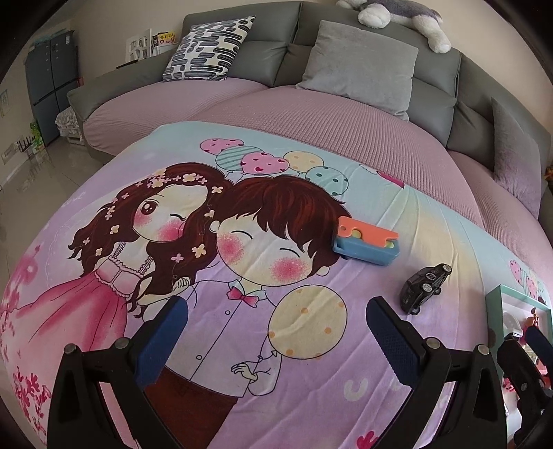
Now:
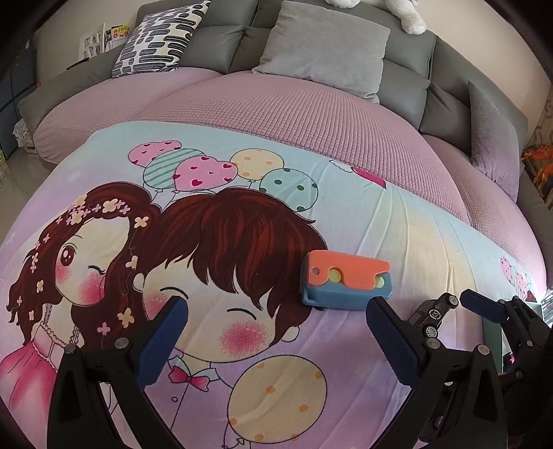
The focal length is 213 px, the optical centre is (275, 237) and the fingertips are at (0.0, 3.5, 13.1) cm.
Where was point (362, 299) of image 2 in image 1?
[375, 252]
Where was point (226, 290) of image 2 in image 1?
[280, 237]
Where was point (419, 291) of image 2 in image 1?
[423, 263]
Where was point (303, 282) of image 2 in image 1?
[334, 238]
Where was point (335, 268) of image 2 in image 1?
[357, 229]
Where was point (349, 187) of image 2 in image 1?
[373, 184]
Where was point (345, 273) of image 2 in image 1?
[364, 233]
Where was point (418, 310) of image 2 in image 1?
[417, 273]
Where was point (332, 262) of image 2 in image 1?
[355, 225]
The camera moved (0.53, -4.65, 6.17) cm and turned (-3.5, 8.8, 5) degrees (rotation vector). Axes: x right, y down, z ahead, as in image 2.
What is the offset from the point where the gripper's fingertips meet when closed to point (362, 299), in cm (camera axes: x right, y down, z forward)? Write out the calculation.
In image 1: (375, 252)
Lens distortion: too large to triangulate
Depth by eye ~ 13.4 cm
Right of the camera ~ 6.0 cm
Down from the camera ~ 4.3 cm
From the fingertips = (right, down, depth) - fingertips = (6.0, 4.3, 13.4) - (0.0, 3.5, 13.1) = (6.0, 0.8, 0.3) cm
Between the fingers? no
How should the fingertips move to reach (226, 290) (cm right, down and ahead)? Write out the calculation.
In image 1: (280, 237)
Lens distortion: small
Corrected for the turn = (280, 237) rotated by (3.5, -8.8, -5) degrees = (247, 225)
Disparity in y = 225 - 290 = -65 px
Pixels from centre = 225 - 237 = -12 px
Depth = (focal length * move down - pixels from centre * move ahead) / disparity = (213 * (-4.65) - (-12) * 6.17) / (-65) = (-990.45 - (-74.04)) / (-65) = -916.41 / (-65) = 14.1 cm
Right of the camera ~ -3.4 cm
Down from the camera ~ 3.6 cm
From the fingertips = (right, down, depth) - fingertips = (-3.4, 3.6, 14.1) - (0.0, 3.5, 13.1) = (-3.4, 0.1, 1.0) cm
Between the fingers? maybe
